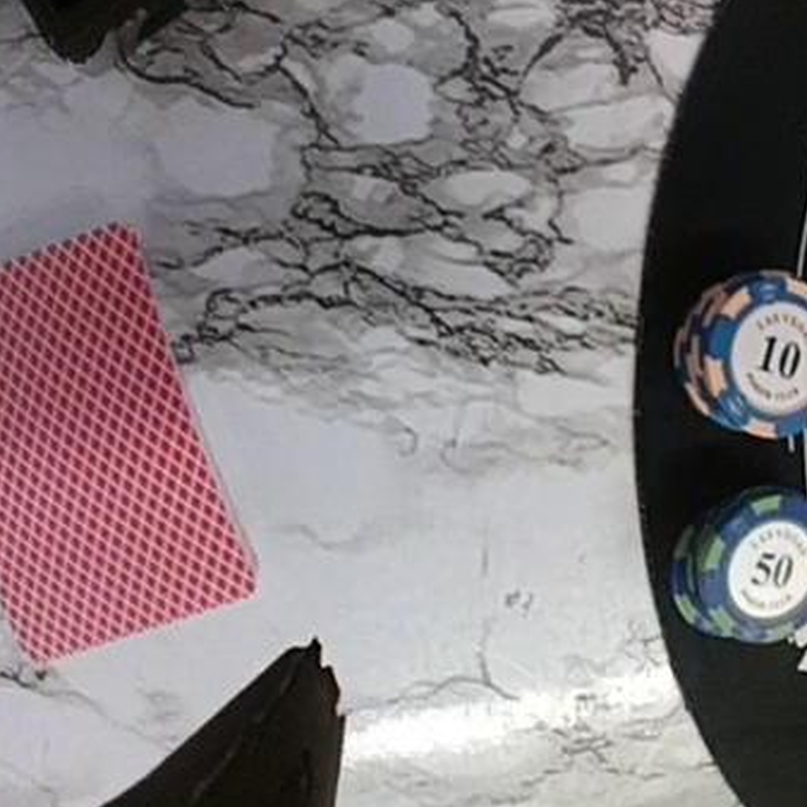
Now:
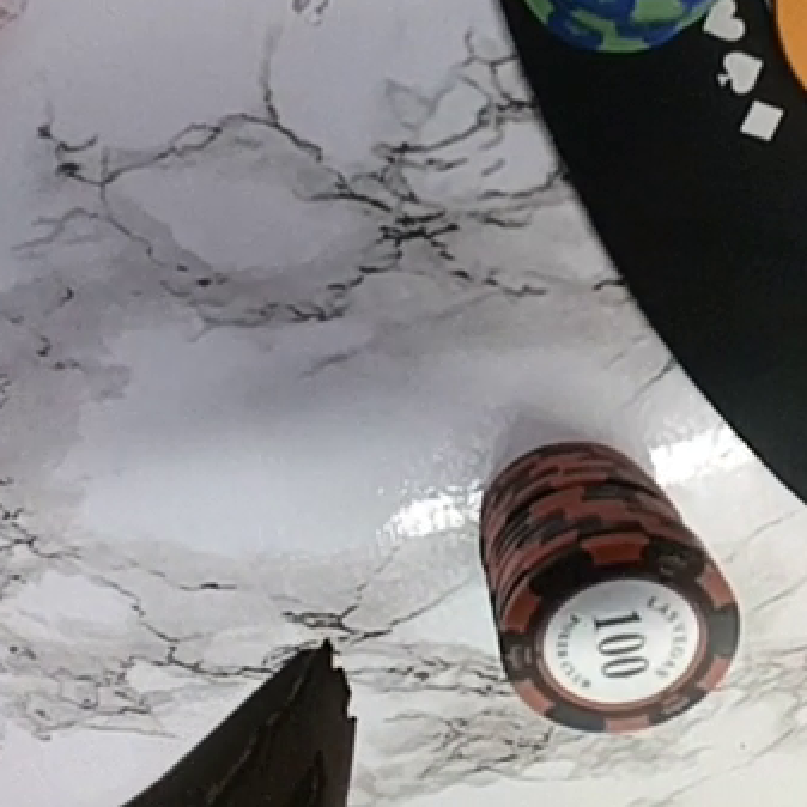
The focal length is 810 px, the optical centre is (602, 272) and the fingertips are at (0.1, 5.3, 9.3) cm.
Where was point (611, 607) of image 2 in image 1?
out of view
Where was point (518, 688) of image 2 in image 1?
out of view
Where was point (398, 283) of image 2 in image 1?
[569, 778]
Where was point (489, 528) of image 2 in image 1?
out of view
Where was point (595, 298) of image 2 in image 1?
[695, 774]
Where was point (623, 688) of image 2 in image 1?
out of view
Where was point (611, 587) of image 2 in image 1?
out of view
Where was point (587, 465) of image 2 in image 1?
out of view
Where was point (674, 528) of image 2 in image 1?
out of view
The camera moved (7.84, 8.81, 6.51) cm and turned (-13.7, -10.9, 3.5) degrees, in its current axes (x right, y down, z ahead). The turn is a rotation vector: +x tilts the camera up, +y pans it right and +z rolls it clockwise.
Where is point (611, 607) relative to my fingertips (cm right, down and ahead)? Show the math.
Match in image 1: out of view, so can't triangulate
Depth ≈ 12.1 cm
Right of the camera ≈ 0.2 cm
Down from the camera ≈ 5.3 cm
From the fingertips = (right, down, depth) - fingertips = (0.2, 5.3, 12.1) - (0.1, 5.3, 9.3) = (0.1, 0.0, 2.8) cm
If I closed now, would that point be between the fingertips? no
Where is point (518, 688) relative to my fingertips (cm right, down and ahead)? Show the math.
Match in image 1: out of view, so can't triangulate
Depth ≈ 12.2 cm
Right of the camera ≈ -1.4 cm
Down from the camera ≈ 6.9 cm
From the fingertips = (right, down, depth) - fingertips = (-1.4, 6.9, 12.2) - (0.1, 5.3, 9.3) = (-1.5, 1.6, 2.9) cm
If I closed now, would that point be between the fingertips? no
